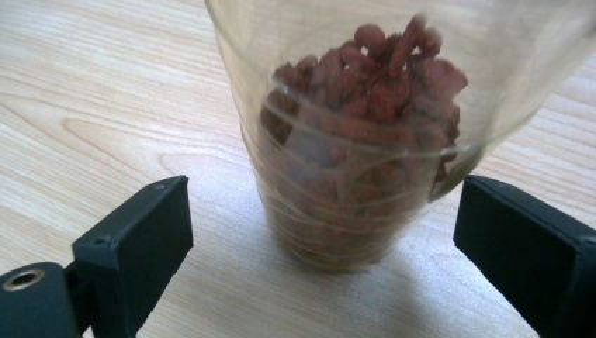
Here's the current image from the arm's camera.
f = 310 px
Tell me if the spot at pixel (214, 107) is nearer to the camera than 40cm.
yep
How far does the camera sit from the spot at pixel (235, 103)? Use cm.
Around 14.9cm.
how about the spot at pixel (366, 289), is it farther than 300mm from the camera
nope
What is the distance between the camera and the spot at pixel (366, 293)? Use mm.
The spot at pixel (366, 293) sits about 115mm away.
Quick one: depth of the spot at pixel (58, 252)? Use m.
Its depth is about 0.124m.
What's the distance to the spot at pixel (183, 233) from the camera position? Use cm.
About 8.4cm from the camera.
